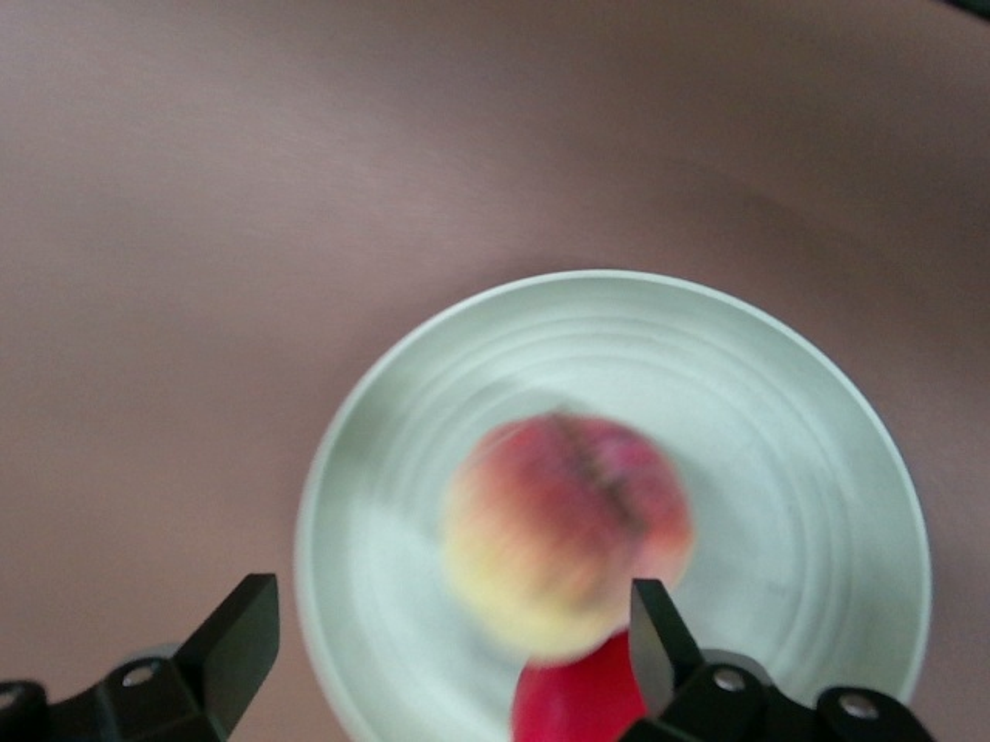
(1) Should the jaws be shifted right to match up with the peach located at (568, 506)? Reply YES or NO.
Solution: YES
(2) What is the depth gap between the gripper fingertips and the peach located at (568, 506), along the approach direction only?
Solution: Still 0.030 metres.
(3) Is the plate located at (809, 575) positioned less than 0.07 metres from the arm's fingertips? Reply YES or NO.
Solution: NO
